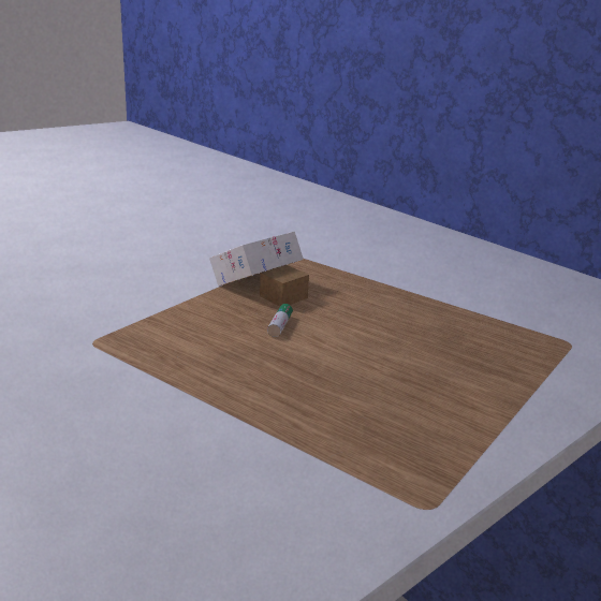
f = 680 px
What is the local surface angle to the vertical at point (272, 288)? about 0 degrees
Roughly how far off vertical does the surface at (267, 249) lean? about 30 degrees
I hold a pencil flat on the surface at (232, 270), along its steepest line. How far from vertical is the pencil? about 0 degrees
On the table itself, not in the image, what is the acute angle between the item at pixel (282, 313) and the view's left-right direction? about 77 degrees
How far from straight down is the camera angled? about 65 degrees
